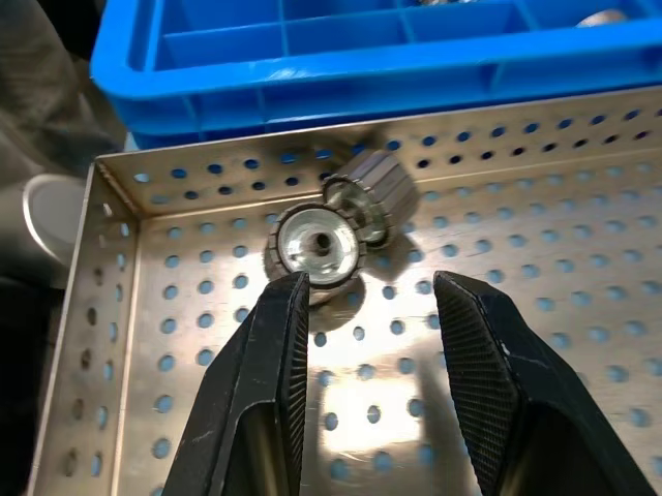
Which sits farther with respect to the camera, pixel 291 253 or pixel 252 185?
pixel 252 185

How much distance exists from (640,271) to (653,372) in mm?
41

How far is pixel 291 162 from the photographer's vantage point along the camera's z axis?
164 millimetres

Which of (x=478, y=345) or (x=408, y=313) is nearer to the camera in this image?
(x=478, y=345)

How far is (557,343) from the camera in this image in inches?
5.82

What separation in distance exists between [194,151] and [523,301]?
0.453 feet

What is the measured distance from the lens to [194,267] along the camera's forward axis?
16.7 centimetres

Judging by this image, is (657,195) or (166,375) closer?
(166,375)

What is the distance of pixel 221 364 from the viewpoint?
6.6 centimetres

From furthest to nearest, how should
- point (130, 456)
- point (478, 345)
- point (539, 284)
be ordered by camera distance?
point (539, 284), point (130, 456), point (478, 345)

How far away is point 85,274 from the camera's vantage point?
13.4 centimetres

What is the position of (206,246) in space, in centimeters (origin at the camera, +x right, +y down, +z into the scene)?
(-5.1, -0.1, 17.2)

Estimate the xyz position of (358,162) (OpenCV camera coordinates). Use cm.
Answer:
(1.2, -3.2, 15.2)

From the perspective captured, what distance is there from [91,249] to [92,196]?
20mm

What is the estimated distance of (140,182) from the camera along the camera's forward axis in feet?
0.527

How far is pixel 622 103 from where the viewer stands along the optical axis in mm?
162

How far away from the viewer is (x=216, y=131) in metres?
0.158

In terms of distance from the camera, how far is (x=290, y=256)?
0.144 m

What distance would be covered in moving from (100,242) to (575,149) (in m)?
0.202

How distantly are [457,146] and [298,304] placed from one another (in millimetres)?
120

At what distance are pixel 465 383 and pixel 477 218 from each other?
0.360 feet

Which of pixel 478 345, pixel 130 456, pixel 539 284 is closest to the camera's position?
pixel 478 345

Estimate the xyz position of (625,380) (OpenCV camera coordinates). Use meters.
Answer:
(0.105, 0.047, 0.141)
